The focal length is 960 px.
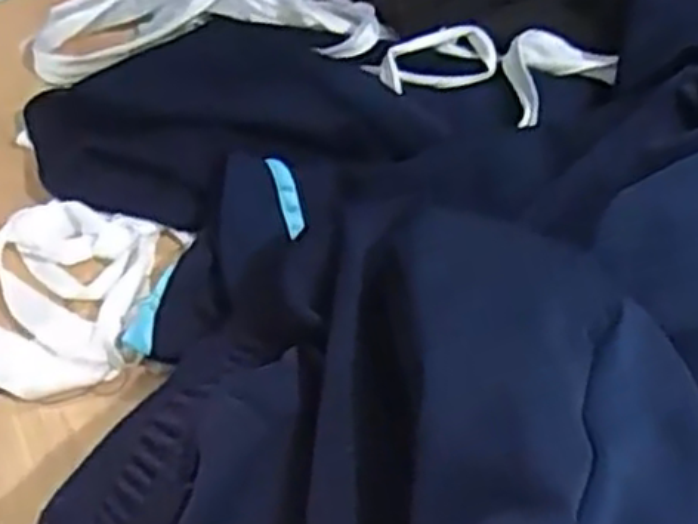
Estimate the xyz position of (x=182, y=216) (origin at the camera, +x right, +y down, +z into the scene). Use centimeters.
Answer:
(-8.7, -2.4, 50.5)

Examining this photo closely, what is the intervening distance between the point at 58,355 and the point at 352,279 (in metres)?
0.15

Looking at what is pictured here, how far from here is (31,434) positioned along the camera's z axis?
0.45 m

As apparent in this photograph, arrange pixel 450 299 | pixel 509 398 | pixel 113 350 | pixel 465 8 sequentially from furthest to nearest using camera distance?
1. pixel 465 8
2. pixel 113 350
3. pixel 450 299
4. pixel 509 398

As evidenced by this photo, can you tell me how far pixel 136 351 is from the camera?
46.5cm

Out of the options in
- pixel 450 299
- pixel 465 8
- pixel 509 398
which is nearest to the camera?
pixel 509 398

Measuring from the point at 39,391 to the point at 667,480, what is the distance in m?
0.29

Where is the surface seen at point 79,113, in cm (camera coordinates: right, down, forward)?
(-14.2, -7.8, 50.8)

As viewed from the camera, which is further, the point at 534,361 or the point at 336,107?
the point at 336,107

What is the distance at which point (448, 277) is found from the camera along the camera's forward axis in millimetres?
390

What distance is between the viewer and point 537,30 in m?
0.51

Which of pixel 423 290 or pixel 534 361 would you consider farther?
pixel 423 290

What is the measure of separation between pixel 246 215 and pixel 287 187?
2.6cm

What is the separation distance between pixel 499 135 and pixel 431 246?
10.3 cm

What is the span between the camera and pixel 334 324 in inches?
15.96

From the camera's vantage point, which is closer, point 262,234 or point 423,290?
point 423,290

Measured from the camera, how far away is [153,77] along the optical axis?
509mm

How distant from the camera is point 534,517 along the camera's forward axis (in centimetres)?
31.4

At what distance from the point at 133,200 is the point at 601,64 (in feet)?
0.85

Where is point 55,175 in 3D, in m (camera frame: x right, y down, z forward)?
(-0.151, -0.045, 0.500)

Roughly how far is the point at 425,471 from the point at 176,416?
0.11m

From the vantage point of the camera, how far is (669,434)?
0.33 meters

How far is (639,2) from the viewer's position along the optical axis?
1.593ft
